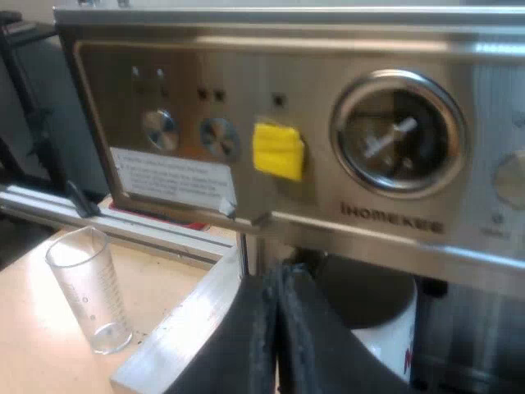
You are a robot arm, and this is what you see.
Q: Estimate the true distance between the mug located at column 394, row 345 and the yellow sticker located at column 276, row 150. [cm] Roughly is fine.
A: ~15 cm
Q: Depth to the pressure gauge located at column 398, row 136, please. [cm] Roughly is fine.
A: ~17 cm
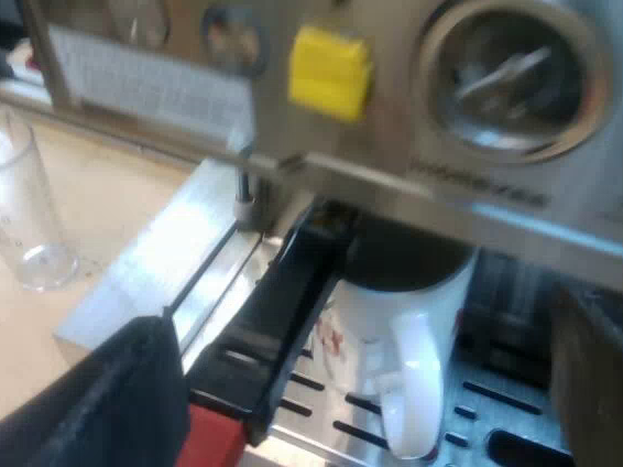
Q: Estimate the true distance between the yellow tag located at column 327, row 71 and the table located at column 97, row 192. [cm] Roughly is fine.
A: ~40 cm
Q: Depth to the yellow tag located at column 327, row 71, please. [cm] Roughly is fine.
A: ~17 cm
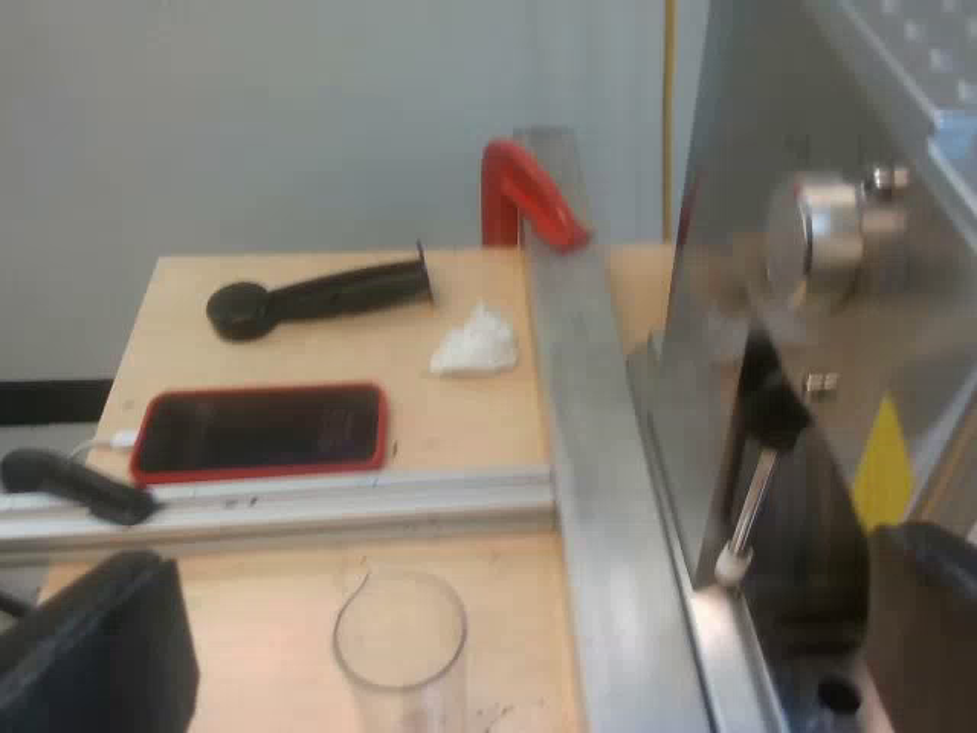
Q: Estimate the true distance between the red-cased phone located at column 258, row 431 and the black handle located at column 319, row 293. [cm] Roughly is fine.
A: ~12 cm
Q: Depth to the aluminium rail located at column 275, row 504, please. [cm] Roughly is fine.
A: ~50 cm
